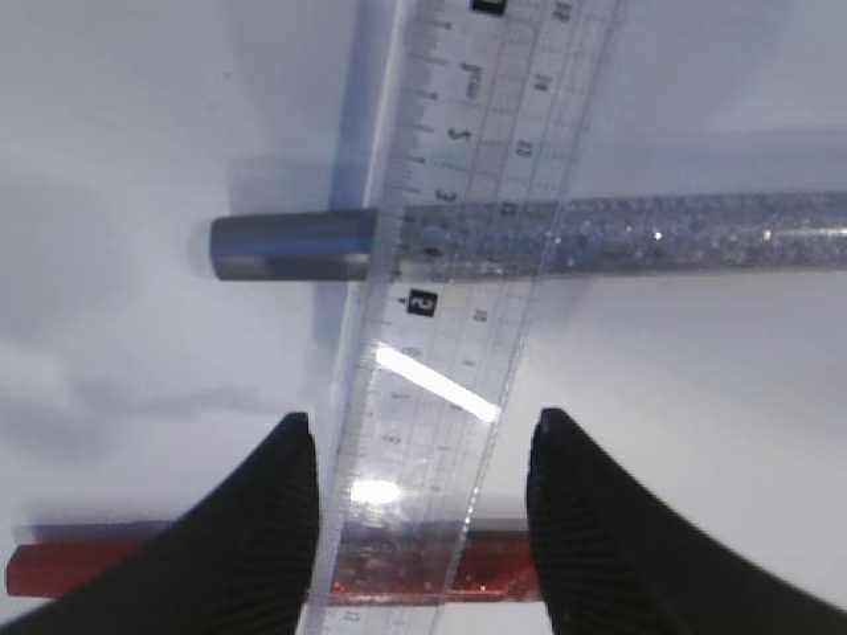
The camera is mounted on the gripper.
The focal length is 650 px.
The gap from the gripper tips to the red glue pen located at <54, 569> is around 10 centimeters.
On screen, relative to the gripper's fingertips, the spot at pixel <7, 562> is lower.
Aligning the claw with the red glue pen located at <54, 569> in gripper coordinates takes 8 centimeters left and 5 centimeters down.
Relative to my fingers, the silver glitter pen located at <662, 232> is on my right.
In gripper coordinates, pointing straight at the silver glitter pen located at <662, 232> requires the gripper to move up.
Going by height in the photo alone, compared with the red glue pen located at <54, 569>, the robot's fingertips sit higher.
